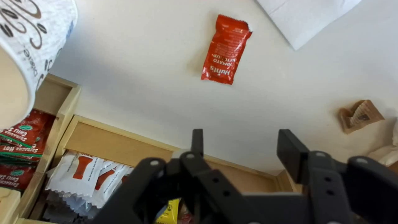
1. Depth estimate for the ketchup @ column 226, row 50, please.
Roughly 220 mm.
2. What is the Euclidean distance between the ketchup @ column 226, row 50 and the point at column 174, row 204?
Roughly 194 mm.
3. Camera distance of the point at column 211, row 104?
Roughly 275 mm.
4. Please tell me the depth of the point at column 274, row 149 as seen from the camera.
Roughly 338 mm.
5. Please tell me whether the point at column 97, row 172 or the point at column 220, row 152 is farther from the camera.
The point at column 220, row 152.
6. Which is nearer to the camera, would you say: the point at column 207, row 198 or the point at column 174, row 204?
The point at column 207, row 198.
